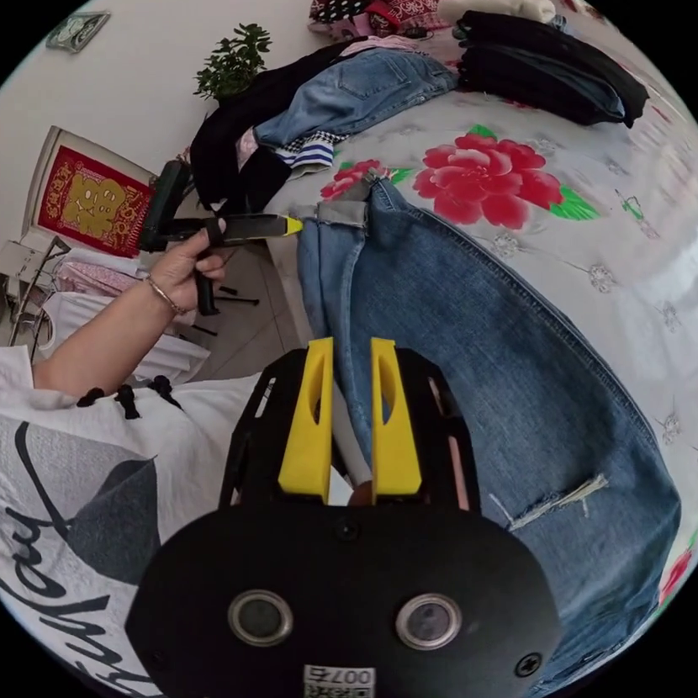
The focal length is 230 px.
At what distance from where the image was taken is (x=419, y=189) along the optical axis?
28.0 centimetres

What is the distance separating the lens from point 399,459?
65 mm

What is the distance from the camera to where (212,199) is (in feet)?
1.757

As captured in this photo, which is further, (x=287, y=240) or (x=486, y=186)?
(x=287, y=240)

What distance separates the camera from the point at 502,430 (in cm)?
18.2

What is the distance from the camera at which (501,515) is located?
0.158 metres

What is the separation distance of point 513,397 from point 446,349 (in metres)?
0.078

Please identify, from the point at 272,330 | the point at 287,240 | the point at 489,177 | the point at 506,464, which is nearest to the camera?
the point at 506,464

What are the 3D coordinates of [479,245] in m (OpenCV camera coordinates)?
(0.134, -0.105, 0.208)

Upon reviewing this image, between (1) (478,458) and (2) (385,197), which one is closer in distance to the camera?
(1) (478,458)

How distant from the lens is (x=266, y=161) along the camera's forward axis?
40.9 centimetres

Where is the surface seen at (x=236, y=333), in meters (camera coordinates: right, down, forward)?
(-0.872, -0.122, 1.710)

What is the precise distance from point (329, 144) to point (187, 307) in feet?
1.355

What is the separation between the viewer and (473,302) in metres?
0.211

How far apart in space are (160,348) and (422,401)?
1213 mm

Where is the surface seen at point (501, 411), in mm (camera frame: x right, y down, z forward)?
(139, 56, 186)

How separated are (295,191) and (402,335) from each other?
37.7 cm

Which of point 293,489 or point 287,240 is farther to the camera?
point 287,240

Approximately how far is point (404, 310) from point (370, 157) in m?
0.313

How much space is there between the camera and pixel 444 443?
2.73 inches

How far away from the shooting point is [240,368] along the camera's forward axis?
1604 millimetres

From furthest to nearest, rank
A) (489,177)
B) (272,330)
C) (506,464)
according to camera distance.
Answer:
(272,330) → (489,177) → (506,464)

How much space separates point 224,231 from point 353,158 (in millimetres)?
302
